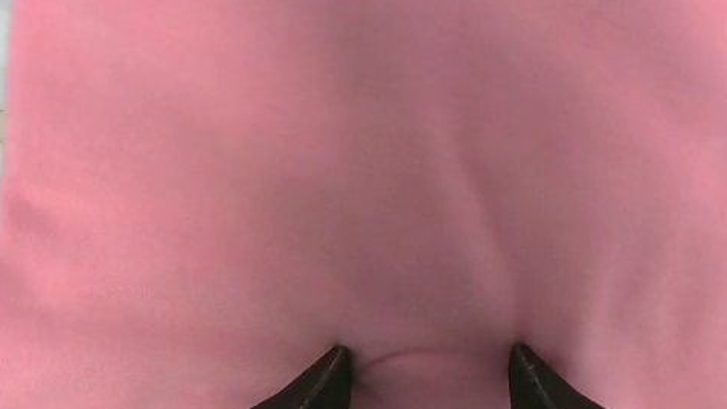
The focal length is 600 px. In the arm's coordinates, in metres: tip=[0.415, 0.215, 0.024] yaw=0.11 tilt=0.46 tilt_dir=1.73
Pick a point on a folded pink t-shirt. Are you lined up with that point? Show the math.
Folded pink t-shirt: at (450, 136)
Spot straight below the gripper: (430, 348)
Offset right in the picture ≈ 0.005 m
Offset up in the picture ≈ 0.054 m
Picture right, in the arm's axes = (cos(yaw), sin(yaw)) = (cos(0.11), sin(0.11)) = (0.994, 0.110)
Picture up, in the arm's axes = (-sin(yaw), cos(yaw)) = (-0.110, 0.994)
Move = offset right × picture right + offset up × picture up = 0.005 × (0.994, 0.110) + 0.054 × (-0.110, 0.994) = (-0.001, 0.054) m
New position = tip + move = (0.415, 0.215) + (-0.001, 0.054) = (0.414, 0.269) m
Length of the move = √((-0.001)² + 0.054²) = 0.054 m
Lined up (within 0.02 m)? 0.054 ≥ 0.02, so no
